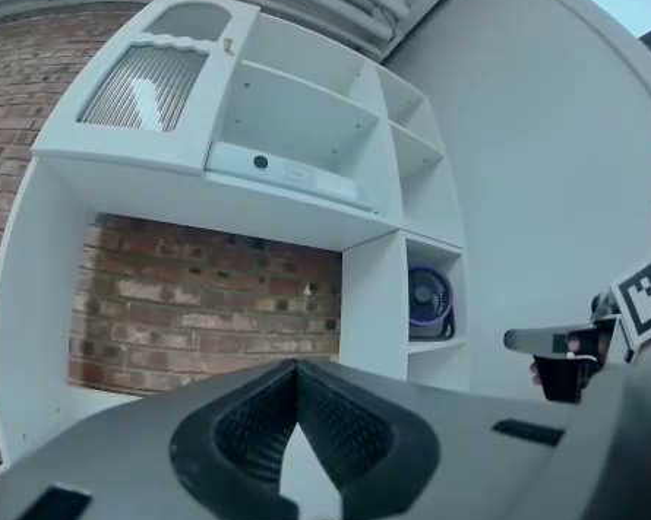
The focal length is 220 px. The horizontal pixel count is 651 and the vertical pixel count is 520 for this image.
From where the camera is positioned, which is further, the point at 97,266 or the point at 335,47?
the point at 335,47

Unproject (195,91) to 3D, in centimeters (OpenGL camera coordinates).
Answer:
(-22.3, 30.2, -28.8)

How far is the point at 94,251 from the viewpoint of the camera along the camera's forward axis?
402 mm

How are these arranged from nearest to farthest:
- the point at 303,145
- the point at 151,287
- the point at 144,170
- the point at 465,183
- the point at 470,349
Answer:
the point at 144,170 < the point at 151,287 < the point at 470,349 < the point at 303,145 < the point at 465,183

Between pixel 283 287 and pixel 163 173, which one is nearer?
pixel 163 173

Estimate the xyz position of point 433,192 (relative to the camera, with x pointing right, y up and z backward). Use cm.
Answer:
(38.1, 23.2, -72.6)

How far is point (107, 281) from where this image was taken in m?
0.415

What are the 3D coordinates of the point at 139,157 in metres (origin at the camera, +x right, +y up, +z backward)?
(-0.266, 0.150, -0.234)

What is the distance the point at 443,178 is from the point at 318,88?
50.1cm

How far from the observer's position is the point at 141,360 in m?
0.432

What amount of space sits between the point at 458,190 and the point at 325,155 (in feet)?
1.924

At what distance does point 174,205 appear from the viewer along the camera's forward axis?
37.7 cm

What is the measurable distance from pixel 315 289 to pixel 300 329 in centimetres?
13.5

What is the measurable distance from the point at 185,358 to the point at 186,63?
703mm

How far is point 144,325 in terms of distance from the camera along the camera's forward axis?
452mm

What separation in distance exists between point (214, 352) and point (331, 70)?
101.3cm

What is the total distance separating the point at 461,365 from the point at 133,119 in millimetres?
937

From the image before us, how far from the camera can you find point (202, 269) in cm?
55.4

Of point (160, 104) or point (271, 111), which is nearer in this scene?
point (160, 104)

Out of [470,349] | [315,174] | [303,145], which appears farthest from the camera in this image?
[303,145]

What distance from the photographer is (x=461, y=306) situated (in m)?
0.597

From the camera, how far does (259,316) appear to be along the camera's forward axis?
617 mm

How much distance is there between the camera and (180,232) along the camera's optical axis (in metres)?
0.536
